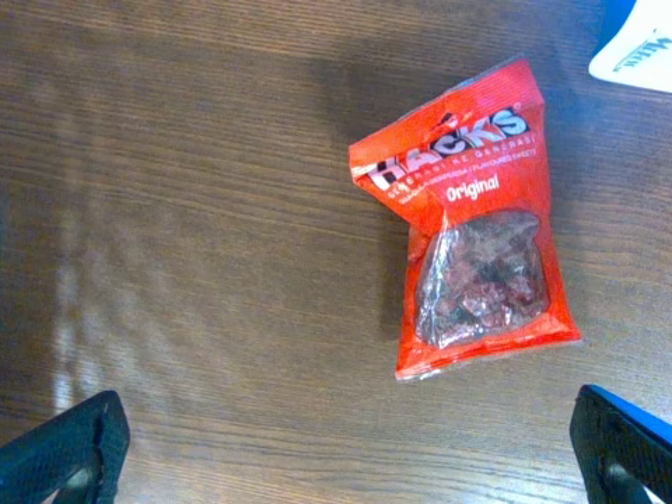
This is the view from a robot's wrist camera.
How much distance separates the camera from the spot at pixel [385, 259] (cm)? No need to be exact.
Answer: 28 cm.
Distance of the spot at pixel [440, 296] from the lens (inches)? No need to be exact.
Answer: 9 in.
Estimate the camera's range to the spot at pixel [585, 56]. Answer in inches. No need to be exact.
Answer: 10 in.
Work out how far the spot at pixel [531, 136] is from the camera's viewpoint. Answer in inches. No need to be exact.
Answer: 9 in.
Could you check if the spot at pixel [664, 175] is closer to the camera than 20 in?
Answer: Yes.
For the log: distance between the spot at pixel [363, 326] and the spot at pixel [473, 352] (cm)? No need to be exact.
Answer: 7 cm.
